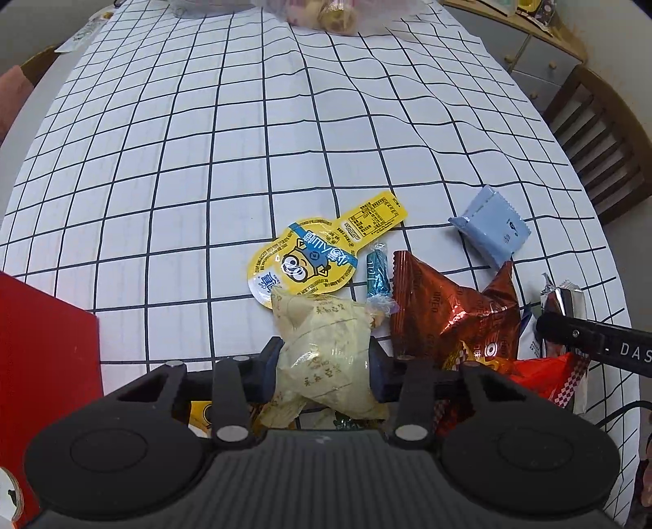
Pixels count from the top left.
- I'm trying to tell which is farther from the camera, the spot at pixel (435, 148) or the spot at pixel (433, 338).
- The more distant is the spot at pixel (435, 148).
- distance camera the spot at pixel (448, 209)
(in inches)
- It's 9.0 inches away.
- What's the distance from my viewpoint to the spot at pixel (206, 87)? (in inches)
- It's roughly 10.3 inches from the lens.
- Which of these is closer to the viewer: the spot at pixel (347, 492) or the spot at pixel (148, 273)?
- The spot at pixel (347, 492), by the look of it.
- Does the spot at pixel (563, 196) lie beyond 4 inches of the camera?
- Yes
- What's the spatial distance between the spot at pixel (563, 196) and the spot at pixel (347, 492)? (in inches)
- I get 14.2 inches.
- How far would I have to move to get from the spot at pixel (148, 273) to the spot at pixel (448, 209) in a straight line? (in inches)
- roughly 9.1 inches
- Quick check: how far is the spot at pixel (435, 148) from the spot at pixel (433, 338)? (in inches)
- Roughly 7.3 inches in a straight line.
